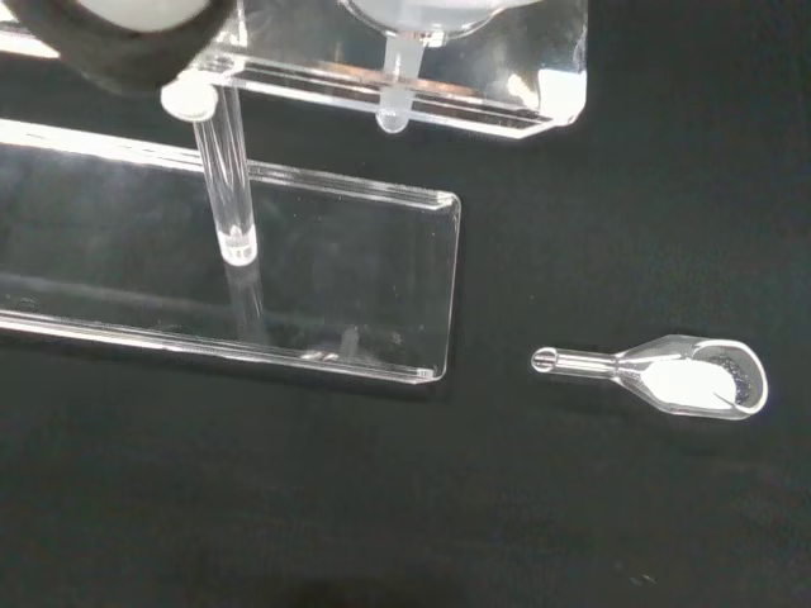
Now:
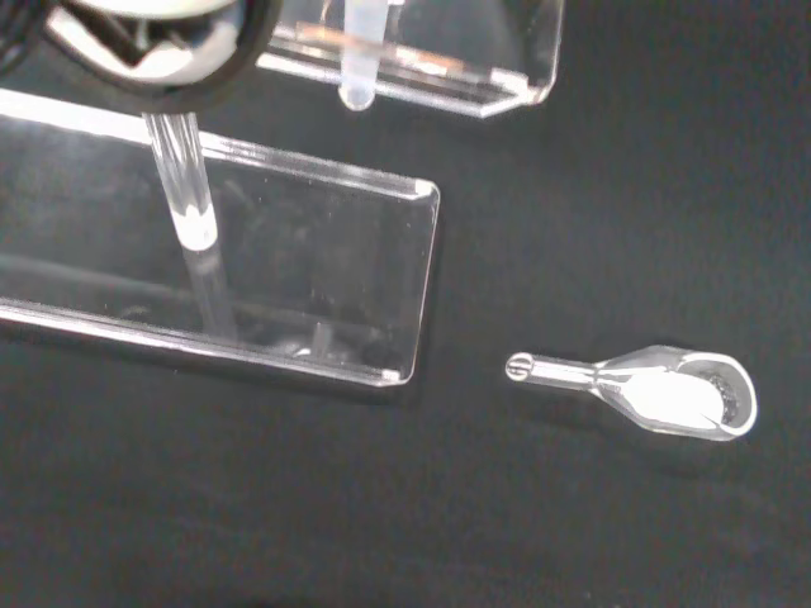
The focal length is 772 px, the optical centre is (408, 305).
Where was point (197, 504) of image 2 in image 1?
[252, 499]
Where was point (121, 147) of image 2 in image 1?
[163, 174]
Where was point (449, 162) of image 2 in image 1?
[466, 173]
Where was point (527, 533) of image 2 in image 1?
[559, 514]
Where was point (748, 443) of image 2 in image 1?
[761, 421]
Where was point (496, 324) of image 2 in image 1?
[518, 321]
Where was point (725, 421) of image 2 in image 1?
[739, 401]
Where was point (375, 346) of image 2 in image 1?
[408, 346]
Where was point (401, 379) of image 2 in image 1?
[434, 376]
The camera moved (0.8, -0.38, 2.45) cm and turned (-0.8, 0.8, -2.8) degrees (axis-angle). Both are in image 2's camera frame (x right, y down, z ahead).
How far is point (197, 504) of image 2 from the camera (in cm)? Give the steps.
In image 1: (252, 499)
Lens distortion: small
With the camera's turn undone = (252, 499) rotated by (0.8, -0.8, 2.8) degrees = (232, 480)
Shift in x = 232 - 197 = 35 px
Pixels from centre = 232 - 408 = -176 px
Depth = (focal length · move right - pixels from centre · move ahead) / shift = (772 · 0.8 - (-176) · 2.45) / 35 = (617.6 - (-431.2)) / 35 = 1048.8 / 35 = 30.0 cm
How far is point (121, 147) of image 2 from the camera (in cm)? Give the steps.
In image 1: (163, 174)
Lens distortion: small
With the camera's turn undone = (163, 174) rotated by (0.8, -0.8, 2.8) degrees = (157, 150)
Shift in x = 157 - 121 = 36 px
Pixels from centre = 157 - 408 = -251 px
Depth = (focal length · move right - pixels from centre · move ahead) / shift = (772 · 0.8 - (-251) · 2.45) / 36 = (617.6 - (-614.95)) / 36 = 1232.55 / 36 = 34.2 cm
